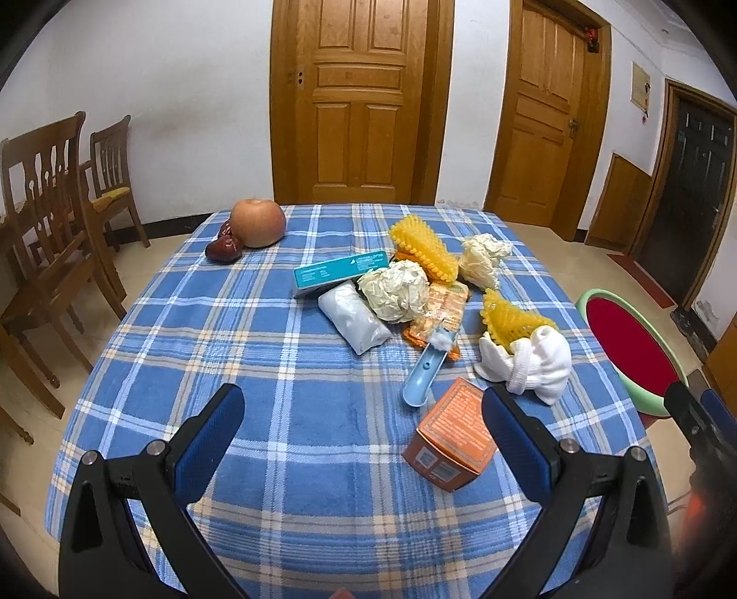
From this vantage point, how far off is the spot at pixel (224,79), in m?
approximately 1.015 meters

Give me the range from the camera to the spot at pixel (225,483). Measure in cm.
approximately 13.6 centimeters

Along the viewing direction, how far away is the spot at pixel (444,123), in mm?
approximately 1321 millimeters

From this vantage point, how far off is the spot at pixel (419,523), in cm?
approximately 12.7 centimeters

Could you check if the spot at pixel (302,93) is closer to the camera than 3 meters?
yep

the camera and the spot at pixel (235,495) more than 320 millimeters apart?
nope

